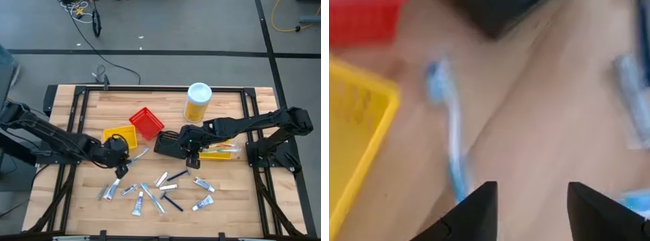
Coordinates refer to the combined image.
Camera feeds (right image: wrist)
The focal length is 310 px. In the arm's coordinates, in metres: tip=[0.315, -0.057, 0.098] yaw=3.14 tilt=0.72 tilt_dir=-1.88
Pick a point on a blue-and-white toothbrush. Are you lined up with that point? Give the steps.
Blue-and-white toothbrush: pixel (453, 135)
Going straight down, the gripper lands at: (482, 222)
Gap right in the image ≈ -0.022 m
Gap up in the image ≈ 0.059 m
Image right, in the arm's axes = (cos(yaw), sin(yaw)) = (cos(3.14), sin(3.14)) = (-1.000, 0.002)
Image up, in the arm's axes = (-sin(yaw), cos(yaw)) = (-0.002, -1.000)
Move = gap right × image right + gap up × image up = -0.022 × (-1.000, 0.002) + 0.059 × (-0.002, -1.000) = (0.022, -0.059) m
Target = tip + move = (0.315, -0.057) + (0.022, -0.059) = (0.337, -0.116) m
Length of the move = √(0.022² + (-0.059)²) = 0.063 m
Lined up (within 0.02 m)? 0.063 ≥ 0.02, so no
